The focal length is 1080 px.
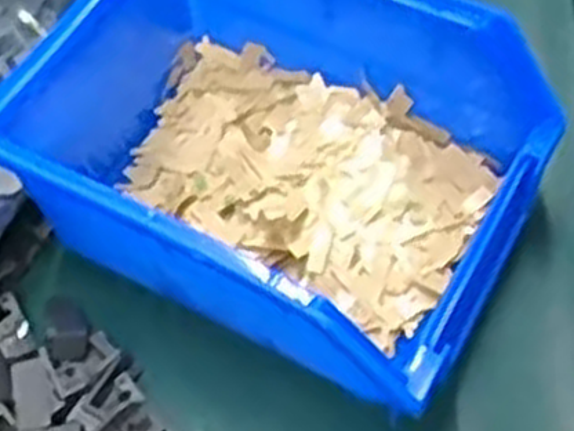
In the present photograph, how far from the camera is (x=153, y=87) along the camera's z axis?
1.226 ft

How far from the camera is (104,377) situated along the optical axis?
0.324 meters

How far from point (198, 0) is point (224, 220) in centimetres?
7.7

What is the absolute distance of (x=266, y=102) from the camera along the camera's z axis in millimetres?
361

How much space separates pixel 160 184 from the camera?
14.12 inches

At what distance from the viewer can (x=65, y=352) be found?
0.330 meters

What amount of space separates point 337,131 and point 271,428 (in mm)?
95

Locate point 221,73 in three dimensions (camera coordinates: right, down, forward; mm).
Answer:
(-23, -50, 376)

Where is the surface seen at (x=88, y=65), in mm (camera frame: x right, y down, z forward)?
(-62, -47, 340)

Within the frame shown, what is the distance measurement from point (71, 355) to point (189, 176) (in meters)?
0.069

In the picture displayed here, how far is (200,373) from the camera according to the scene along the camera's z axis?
33.4 centimetres

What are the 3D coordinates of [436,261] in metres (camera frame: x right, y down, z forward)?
(0.046, 0.014, 0.330)

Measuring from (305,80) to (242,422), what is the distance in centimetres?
11.2

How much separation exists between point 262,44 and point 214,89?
2.4 cm

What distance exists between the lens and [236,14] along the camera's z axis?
359mm

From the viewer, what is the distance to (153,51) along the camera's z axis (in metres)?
0.370

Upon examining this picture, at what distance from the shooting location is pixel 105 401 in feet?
1.048

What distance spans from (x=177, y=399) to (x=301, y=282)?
2.01 inches
